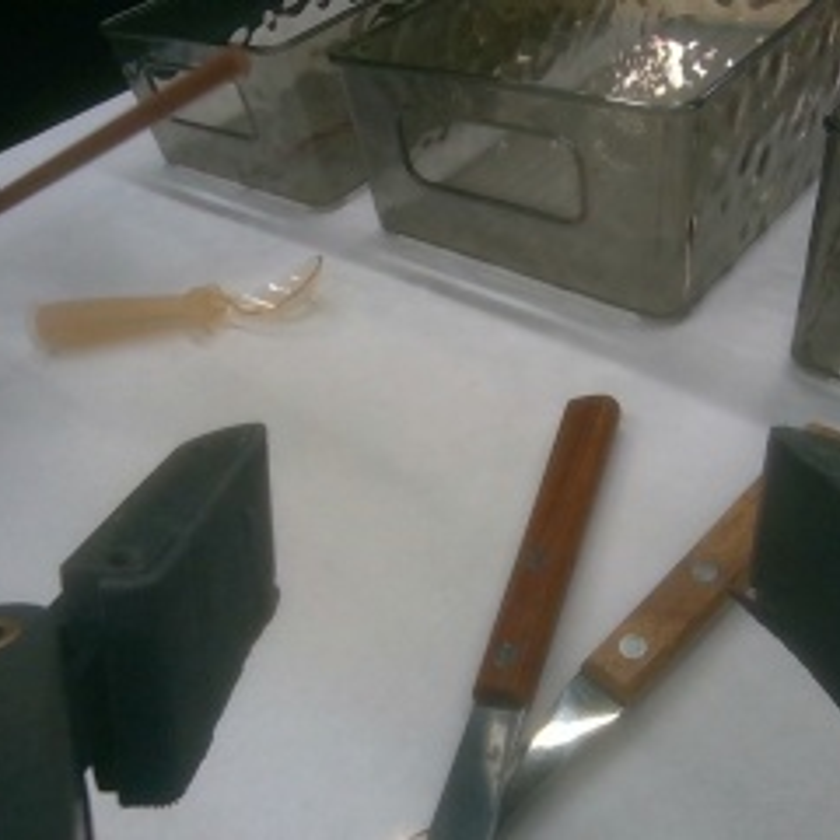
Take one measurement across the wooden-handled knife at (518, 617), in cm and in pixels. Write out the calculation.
Actual size ≈ 1.3 cm
Edge pixels: (500, 611), (553, 628)
Size in the image = √((553 − 500)² + (628 − 611)²) = 56 px
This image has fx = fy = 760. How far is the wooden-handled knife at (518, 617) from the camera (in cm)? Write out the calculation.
Distance from the camera = focal length × actual size / size in the image = 760 × 1.3 / 56 = 17.6 cm
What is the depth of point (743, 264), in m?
0.28
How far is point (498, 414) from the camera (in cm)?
24.5
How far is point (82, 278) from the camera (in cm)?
36.1
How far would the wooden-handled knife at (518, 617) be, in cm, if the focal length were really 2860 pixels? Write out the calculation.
Distance from the camera = focal length × actual size / size in the image = 2860 × 1.3 / 56 = 66.4 cm
